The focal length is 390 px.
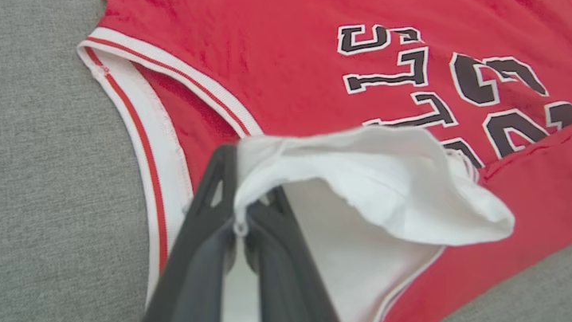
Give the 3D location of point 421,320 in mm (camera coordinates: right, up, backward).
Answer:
(63, -75, -201)

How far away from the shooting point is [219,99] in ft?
0.685

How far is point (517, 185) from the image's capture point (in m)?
0.247

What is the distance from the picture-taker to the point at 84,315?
154mm

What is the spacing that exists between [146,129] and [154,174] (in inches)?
0.99

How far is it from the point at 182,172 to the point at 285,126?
64 mm

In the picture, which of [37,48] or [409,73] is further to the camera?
[409,73]

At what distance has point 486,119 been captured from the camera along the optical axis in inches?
10.59

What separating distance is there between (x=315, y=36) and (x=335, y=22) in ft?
0.074

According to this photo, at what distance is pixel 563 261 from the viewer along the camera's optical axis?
0.810 feet

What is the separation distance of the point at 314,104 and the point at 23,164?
0.515ft

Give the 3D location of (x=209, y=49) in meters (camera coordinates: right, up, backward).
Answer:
(-0.045, 0.067, -0.223)

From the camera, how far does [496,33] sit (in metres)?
0.317

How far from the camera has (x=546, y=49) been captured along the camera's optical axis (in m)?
0.325

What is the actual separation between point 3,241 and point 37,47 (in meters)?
0.108

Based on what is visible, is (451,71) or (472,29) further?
(472,29)

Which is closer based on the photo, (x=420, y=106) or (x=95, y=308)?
(x=95, y=308)

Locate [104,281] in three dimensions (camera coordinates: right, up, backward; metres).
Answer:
(-0.077, -0.052, -0.161)

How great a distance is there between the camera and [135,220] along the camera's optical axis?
174 millimetres

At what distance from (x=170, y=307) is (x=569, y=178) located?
276 mm

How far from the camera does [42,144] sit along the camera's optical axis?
0.568ft

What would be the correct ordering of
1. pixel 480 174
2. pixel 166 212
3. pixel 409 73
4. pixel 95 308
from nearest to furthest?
pixel 95 308
pixel 166 212
pixel 480 174
pixel 409 73

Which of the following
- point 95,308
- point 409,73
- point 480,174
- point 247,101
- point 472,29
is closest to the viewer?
point 95,308
